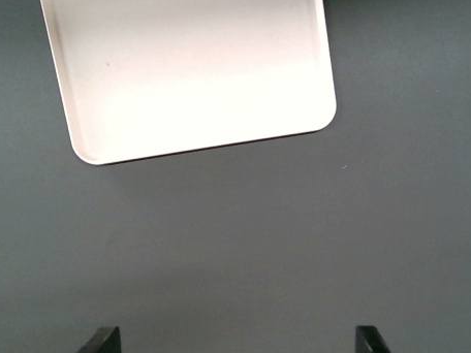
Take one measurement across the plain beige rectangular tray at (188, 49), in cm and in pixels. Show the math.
Actual span ≈ 37.4 cm
Opposite edges: (56, 69), (325, 28)
Span in the image = √((325 − 56)² + (69 − 28)²) = 272 px
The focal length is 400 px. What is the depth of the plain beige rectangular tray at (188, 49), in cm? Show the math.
Depth = focal length × actual span / span in the image = 400 × 37.4 / 272 = 55.0 cm
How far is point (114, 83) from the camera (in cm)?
55.0
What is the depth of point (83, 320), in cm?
60.2
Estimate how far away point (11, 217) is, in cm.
57.2
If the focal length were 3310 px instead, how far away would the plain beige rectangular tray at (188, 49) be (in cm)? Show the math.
Depth = focal length × actual span / span in the image = 3310 × 37.4 / 272 = 455.1 cm
